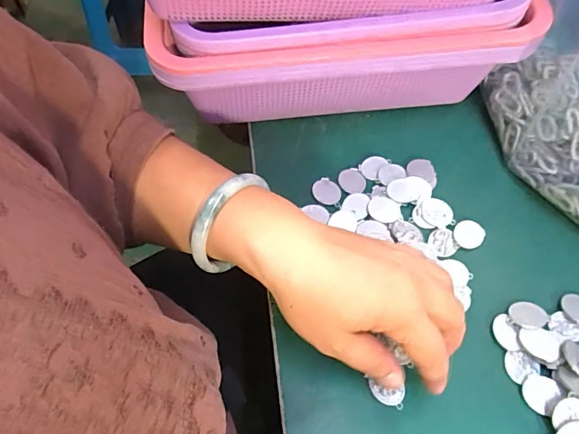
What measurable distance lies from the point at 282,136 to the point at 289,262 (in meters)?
0.189

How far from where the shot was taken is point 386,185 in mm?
364

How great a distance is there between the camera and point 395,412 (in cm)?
27.9

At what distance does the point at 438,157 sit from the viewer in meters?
0.385

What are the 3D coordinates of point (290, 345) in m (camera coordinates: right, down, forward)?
(0.000, 0.087, 0.295)

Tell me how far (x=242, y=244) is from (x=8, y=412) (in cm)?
13.8

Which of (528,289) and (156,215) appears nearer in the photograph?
(156,215)

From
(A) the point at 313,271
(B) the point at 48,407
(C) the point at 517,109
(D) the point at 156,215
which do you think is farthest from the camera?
(C) the point at 517,109

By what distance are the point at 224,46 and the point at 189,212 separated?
125 millimetres

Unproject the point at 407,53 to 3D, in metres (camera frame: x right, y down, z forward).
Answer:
(0.083, -0.117, 0.321)

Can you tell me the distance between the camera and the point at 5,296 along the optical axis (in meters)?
0.137

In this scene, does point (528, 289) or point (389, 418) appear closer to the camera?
point (389, 418)

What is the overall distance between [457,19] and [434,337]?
0.221m

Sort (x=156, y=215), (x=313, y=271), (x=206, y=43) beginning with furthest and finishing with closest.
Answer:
1. (x=206, y=43)
2. (x=156, y=215)
3. (x=313, y=271)

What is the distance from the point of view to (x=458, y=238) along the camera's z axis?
0.343m

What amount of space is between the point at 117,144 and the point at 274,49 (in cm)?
12.9

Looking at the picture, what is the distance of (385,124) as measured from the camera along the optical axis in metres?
0.407

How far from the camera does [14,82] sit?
21.5cm

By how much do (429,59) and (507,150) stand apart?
118 mm

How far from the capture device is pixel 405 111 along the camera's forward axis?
16.20 inches

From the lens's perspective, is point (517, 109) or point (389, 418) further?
point (517, 109)

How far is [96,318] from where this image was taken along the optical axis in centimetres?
15.9

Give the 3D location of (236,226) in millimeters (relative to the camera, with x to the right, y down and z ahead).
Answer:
(-30, 5, 243)
